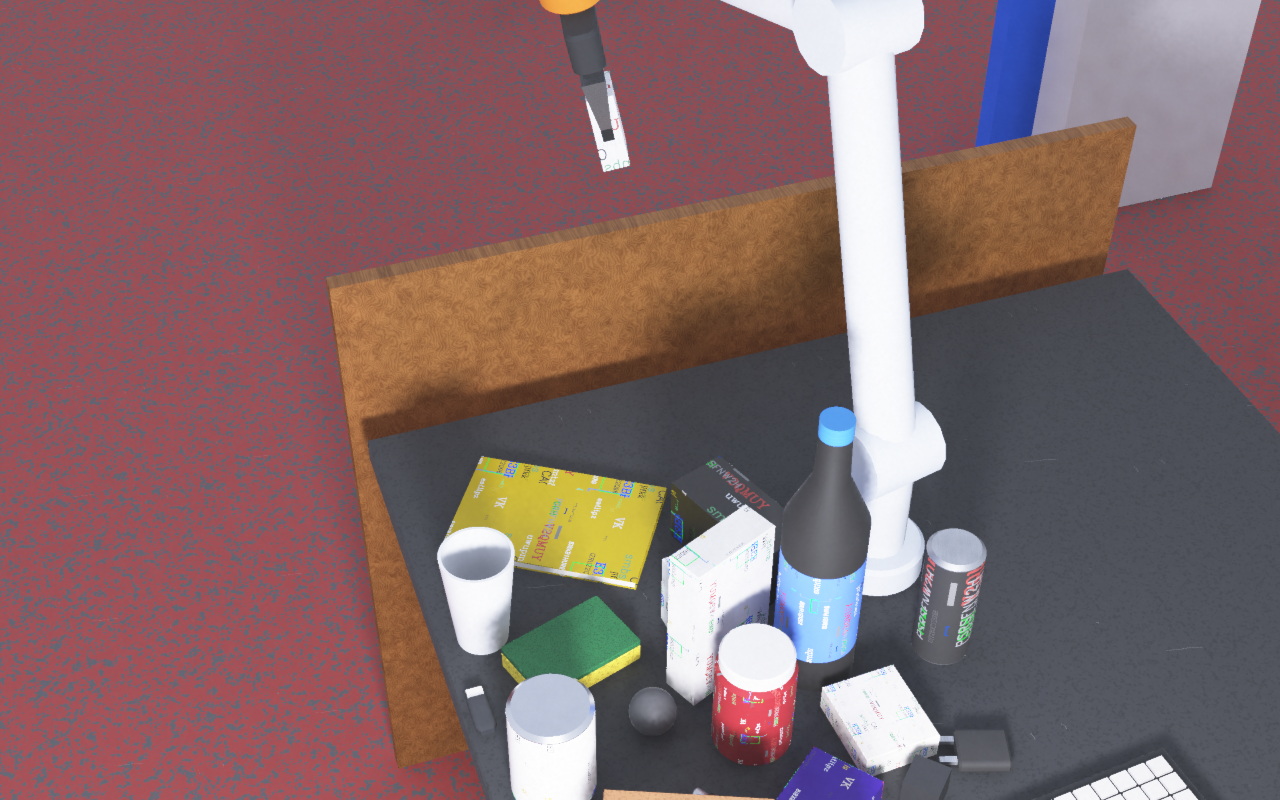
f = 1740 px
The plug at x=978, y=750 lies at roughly 1.5 m from the camera.
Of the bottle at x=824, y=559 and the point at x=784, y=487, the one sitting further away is the point at x=784, y=487.
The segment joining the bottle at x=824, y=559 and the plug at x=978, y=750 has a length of 0.2 m.
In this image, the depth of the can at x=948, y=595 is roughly 1.5 m.
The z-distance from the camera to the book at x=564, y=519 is 1.7 m.
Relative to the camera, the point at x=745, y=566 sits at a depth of 1.5 m.
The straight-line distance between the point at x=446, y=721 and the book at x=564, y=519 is 0.6 m.
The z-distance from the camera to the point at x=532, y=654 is 1.6 m.
